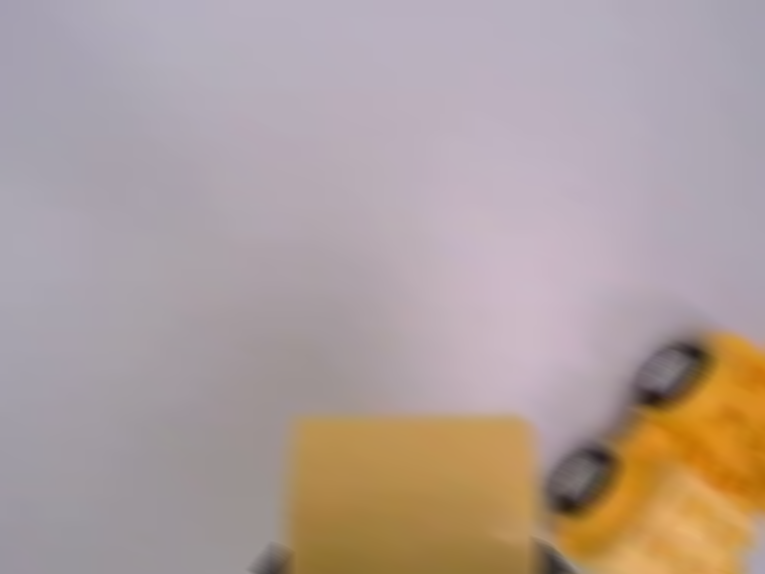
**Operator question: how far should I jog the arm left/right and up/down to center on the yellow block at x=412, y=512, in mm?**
0 mm left; 23 mm up

